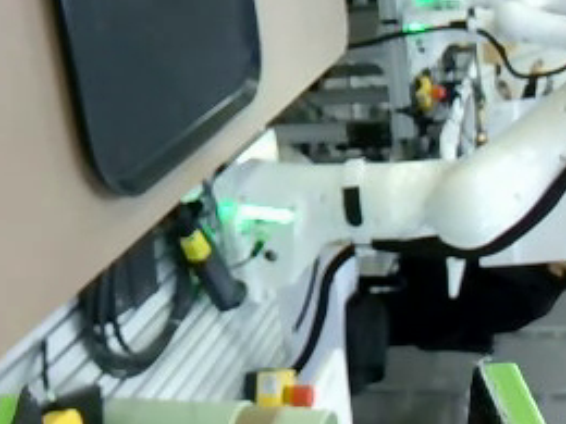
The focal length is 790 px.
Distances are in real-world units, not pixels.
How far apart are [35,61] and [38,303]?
0.160 meters

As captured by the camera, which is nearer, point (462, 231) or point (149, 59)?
point (149, 59)

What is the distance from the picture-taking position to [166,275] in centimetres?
96.2

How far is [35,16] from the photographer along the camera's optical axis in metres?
0.497

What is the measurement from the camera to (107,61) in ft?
1.893

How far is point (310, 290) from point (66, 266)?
2.861 ft

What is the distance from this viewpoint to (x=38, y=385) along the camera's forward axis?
2.369 ft

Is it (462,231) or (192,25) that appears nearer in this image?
(192,25)

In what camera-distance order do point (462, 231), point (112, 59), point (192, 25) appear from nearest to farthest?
point (112, 59) < point (192, 25) < point (462, 231)

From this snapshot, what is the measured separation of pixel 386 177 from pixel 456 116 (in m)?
1.671

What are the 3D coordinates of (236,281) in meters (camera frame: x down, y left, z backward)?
(0.092, 0.060, -1.042)

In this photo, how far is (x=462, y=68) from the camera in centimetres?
266.2

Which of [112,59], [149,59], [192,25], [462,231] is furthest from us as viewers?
[462,231]

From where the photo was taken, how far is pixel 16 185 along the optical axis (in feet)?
1.591

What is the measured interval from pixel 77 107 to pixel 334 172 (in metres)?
0.627

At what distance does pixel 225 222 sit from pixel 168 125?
1.474ft

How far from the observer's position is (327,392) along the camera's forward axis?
4.644 feet

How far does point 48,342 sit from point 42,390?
0.158 feet

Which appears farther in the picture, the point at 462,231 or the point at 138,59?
the point at 462,231

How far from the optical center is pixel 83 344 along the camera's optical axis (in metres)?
0.809

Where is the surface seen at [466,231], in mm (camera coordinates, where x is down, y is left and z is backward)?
(28, -238, -1012)

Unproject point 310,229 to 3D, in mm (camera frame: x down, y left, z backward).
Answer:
(25, -39, -1128)

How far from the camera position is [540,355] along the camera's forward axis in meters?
4.403
